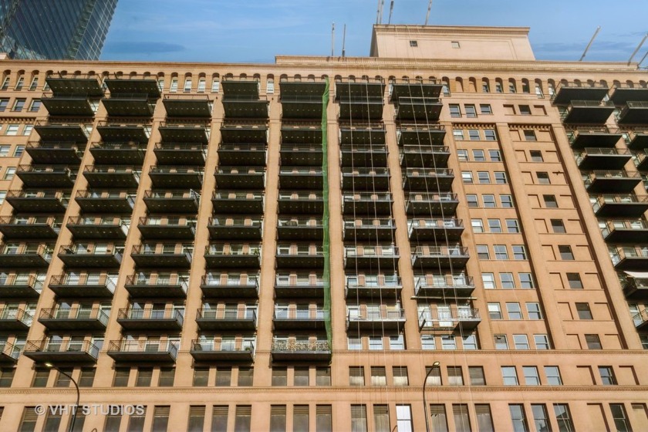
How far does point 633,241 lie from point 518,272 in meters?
11.8

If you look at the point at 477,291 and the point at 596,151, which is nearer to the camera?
the point at 477,291

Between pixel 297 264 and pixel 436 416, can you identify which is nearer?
pixel 436 416

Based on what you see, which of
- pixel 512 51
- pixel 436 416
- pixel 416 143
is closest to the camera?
pixel 436 416

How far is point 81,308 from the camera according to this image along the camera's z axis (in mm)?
42156

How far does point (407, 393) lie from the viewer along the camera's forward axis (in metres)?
38.0

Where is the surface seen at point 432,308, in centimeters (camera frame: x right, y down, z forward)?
(930, 791, 4275)

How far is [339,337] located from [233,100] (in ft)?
89.0

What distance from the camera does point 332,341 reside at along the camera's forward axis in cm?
4028

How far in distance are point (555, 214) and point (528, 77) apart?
60.2 ft

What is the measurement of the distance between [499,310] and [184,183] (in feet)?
103

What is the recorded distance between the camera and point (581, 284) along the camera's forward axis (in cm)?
4409

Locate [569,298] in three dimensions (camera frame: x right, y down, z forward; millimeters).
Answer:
(21323, 7130, 43219)

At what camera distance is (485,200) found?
48.9 meters

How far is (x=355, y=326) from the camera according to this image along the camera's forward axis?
40562 mm

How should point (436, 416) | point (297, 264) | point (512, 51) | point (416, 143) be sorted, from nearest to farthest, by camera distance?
point (436, 416) → point (297, 264) → point (416, 143) → point (512, 51)

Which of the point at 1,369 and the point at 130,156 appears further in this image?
the point at 130,156

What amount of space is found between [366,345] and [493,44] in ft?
140

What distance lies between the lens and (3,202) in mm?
48062

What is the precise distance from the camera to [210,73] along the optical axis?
56.9m

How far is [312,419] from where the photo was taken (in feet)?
121

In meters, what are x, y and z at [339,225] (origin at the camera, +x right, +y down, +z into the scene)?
(1.41, 0.90, 46.69)

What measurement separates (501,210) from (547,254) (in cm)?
571
